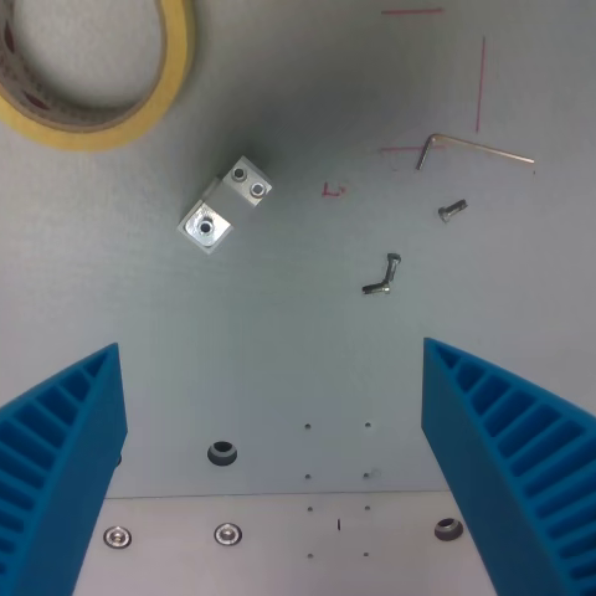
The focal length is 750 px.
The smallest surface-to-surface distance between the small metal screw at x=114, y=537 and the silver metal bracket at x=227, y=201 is 203 mm.
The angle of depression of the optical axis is 67°.
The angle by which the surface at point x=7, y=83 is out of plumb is 2°.
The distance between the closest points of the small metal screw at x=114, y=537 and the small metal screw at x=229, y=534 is 52 mm.
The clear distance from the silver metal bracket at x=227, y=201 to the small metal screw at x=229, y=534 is 192 mm.
